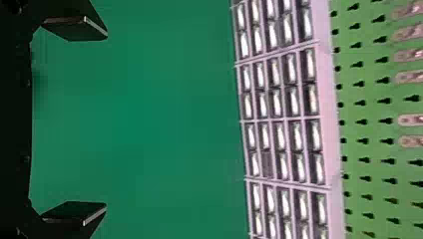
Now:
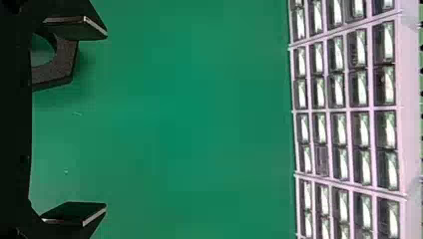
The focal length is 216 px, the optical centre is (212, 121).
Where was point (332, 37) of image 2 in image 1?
[270, 58]
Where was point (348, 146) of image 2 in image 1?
[287, 150]
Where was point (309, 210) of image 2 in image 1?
[259, 210]
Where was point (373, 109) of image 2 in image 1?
[304, 118]
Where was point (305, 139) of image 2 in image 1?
[253, 146]
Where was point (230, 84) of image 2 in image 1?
[184, 98]
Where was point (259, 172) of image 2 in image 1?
[213, 179]
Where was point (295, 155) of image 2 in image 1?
[245, 161]
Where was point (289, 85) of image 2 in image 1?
[237, 98]
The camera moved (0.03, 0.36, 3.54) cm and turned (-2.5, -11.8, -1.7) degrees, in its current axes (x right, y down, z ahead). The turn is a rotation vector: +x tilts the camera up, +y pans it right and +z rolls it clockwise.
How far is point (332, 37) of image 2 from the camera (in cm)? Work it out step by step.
Match in image 1: (270, 58)
Lens distortion: small
Corrected for the turn = (270, 58) rotated by (2.5, 11.8, 1.7) degrees = (325, 44)
Shift in x = 325 - 332 = -7 px, too small to triangulate
Estimated depth ≈ 45.9 cm
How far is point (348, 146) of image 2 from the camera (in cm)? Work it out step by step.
Match in image 1: (287, 150)
Lens distortion: small
Corrected for the turn = (287, 150) rotated by (2.5, 11.8, 1.7) degrees = (340, 146)
Shift in x = 340 - 348 = -8 px, too small to triangulate
Estimated depth ≈ 45.2 cm
